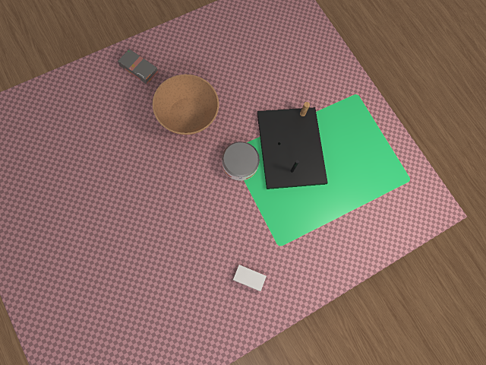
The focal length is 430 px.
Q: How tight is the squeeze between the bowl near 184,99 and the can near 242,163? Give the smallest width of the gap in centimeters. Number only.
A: 6.2
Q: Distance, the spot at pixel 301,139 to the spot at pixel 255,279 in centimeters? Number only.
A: 34.2
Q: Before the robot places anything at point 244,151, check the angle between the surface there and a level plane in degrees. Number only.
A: 0
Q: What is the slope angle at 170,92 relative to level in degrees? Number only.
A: 59
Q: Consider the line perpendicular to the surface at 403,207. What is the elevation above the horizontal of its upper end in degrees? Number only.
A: 90
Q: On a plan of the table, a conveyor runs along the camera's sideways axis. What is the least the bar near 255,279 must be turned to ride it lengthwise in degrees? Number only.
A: 22
